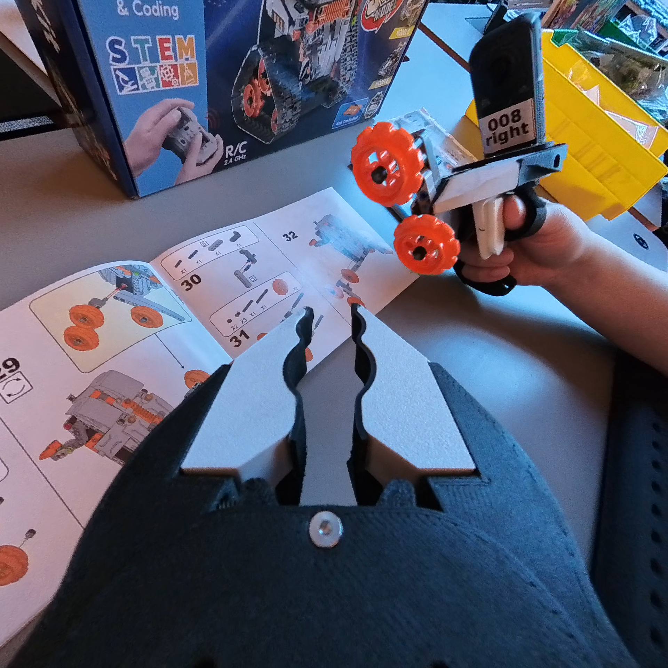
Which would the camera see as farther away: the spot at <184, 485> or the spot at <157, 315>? spot at <157, 315>
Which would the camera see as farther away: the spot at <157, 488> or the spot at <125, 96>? spot at <125, 96>
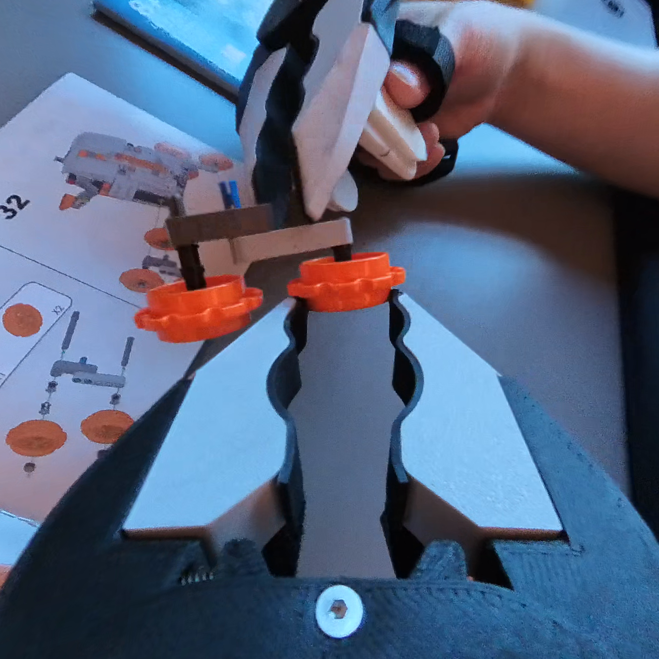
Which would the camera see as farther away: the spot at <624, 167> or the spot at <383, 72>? spot at <624, 167>
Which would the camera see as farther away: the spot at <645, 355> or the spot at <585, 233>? spot at <585, 233>
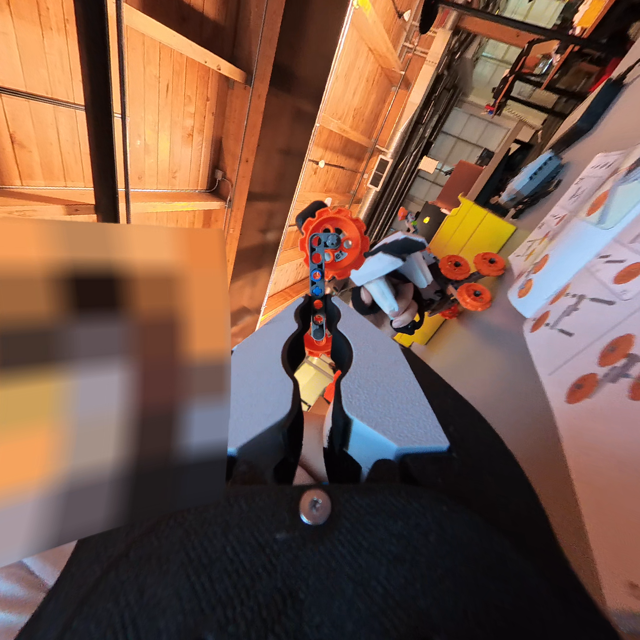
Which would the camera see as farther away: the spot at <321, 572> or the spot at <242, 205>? spot at <242, 205>
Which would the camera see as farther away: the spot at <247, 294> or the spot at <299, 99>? spot at <247, 294>
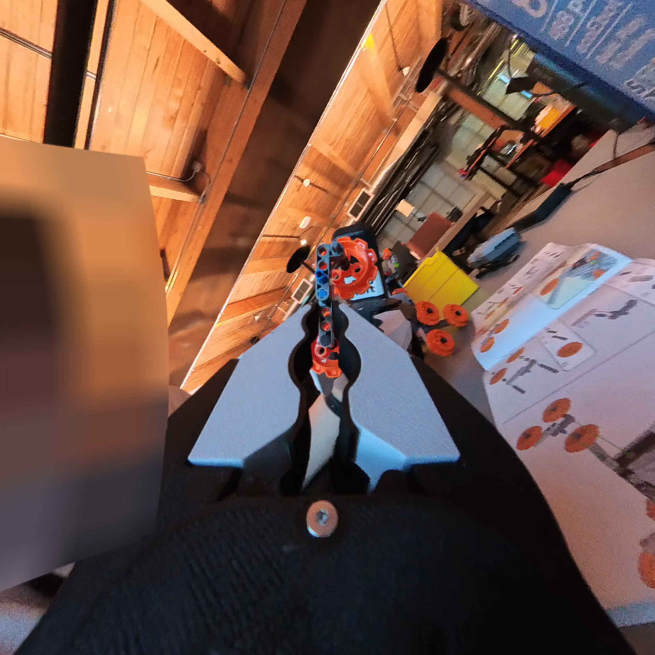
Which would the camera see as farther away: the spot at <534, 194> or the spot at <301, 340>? spot at <534, 194>
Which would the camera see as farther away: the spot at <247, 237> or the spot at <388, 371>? spot at <247, 237>
